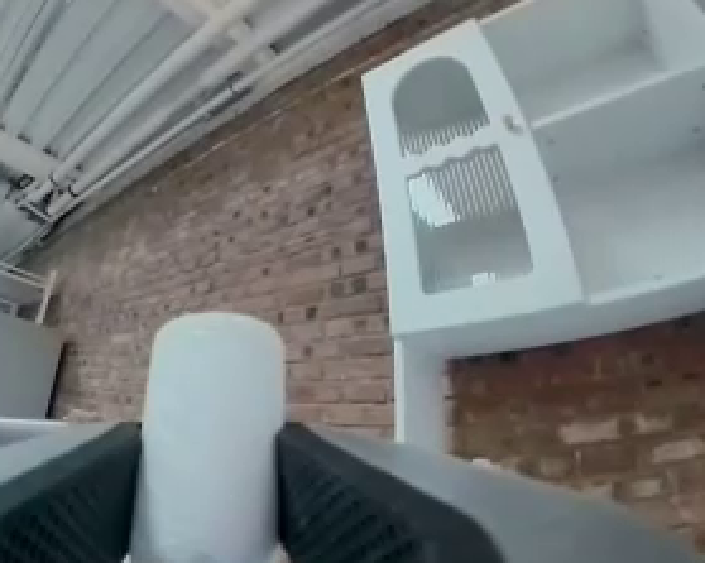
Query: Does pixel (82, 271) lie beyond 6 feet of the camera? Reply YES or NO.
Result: YES
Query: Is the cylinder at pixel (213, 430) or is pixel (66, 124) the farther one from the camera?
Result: Pixel (66, 124)
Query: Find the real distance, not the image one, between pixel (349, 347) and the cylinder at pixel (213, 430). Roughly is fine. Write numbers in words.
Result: Four feet
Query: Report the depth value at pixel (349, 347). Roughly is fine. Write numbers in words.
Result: Four feet
